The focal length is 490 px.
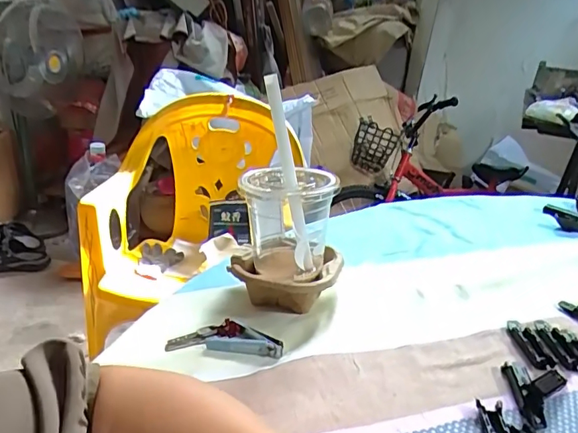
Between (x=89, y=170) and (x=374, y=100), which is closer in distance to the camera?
(x=89, y=170)

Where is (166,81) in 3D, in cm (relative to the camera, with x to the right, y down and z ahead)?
(-64.1, -70.3, 256.0)

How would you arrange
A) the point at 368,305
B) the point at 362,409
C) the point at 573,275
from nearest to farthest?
the point at 362,409, the point at 368,305, the point at 573,275

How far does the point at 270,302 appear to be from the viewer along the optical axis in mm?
483

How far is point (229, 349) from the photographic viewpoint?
1.371ft

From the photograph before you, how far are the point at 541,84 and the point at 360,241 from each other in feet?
7.366

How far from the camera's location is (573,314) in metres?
0.501

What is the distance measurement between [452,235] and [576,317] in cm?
20.1

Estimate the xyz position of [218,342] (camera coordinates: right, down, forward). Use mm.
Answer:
(-61, 109, 423)

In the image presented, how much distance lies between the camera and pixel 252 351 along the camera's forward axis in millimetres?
415

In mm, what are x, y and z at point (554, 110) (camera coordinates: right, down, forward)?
(992, -397, 1834)

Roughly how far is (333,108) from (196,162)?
1057 mm

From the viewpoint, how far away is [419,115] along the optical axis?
2185 millimetres

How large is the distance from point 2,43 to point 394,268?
255.3cm

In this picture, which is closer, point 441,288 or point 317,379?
point 317,379

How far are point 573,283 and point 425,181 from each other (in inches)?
65.88

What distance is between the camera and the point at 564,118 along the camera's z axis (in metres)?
1.750

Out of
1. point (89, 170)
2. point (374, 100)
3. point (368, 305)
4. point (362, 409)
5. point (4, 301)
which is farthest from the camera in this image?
point (374, 100)

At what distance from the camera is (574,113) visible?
178.1 centimetres

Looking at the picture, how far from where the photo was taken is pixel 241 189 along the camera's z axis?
457 millimetres

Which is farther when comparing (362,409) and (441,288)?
(441,288)

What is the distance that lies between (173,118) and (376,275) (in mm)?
1230

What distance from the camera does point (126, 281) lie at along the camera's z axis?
1.401 m
